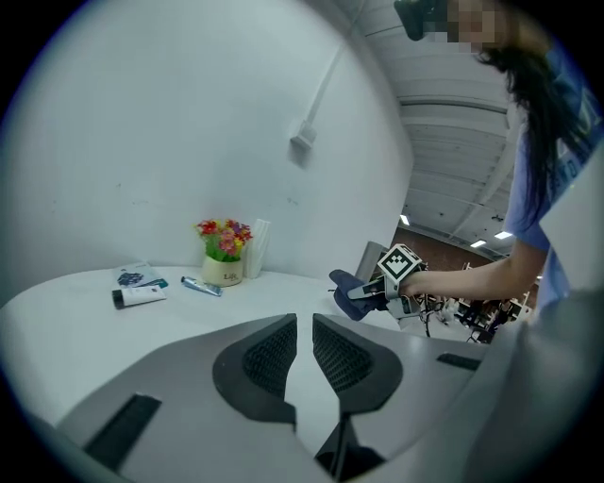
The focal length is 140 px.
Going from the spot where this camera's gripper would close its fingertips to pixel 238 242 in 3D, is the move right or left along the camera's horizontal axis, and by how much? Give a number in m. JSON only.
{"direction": "left", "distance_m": 0.176}

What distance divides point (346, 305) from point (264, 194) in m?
0.459

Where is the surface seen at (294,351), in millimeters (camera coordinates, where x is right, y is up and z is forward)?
(-7, -87, 99)

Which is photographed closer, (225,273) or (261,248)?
(225,273)

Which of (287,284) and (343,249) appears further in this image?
(343,249)

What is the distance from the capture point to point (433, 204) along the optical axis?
2693 millimetres

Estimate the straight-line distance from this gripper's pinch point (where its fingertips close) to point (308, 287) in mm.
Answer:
494

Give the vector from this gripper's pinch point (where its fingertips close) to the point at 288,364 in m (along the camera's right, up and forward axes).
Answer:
(-0.020, -0.040, -0.020)

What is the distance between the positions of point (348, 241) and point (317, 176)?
552mm

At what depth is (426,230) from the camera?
3.925 meters

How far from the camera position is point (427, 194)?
250.1cm

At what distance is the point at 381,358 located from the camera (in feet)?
0.157

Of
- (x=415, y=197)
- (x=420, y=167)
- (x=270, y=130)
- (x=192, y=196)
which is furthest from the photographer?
(x=415, y=197)

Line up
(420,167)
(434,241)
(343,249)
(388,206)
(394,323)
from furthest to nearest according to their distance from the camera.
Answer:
(434,241) → (420,167) → (388,206) → (343,249) → (394,323)

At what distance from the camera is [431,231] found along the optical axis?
12.835ft

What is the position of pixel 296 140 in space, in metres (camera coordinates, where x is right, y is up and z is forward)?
(-0.027, 0.396, 0.472)

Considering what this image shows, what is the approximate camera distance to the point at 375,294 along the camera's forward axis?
315 mm

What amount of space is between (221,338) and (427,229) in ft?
18.817

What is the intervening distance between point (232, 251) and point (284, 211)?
0.977 ft

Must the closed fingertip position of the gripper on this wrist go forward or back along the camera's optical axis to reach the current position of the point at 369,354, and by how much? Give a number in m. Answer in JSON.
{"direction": "back", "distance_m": 0.057}

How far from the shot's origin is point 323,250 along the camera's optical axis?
839 millimetres

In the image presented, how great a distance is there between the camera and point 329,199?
732 millimetres

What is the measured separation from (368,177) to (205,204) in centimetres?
100.6

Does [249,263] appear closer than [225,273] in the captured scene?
No

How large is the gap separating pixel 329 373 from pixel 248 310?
314mm

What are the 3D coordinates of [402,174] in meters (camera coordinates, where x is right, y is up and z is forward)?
(1.205, 0.854, 1.436)

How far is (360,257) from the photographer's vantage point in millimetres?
1266
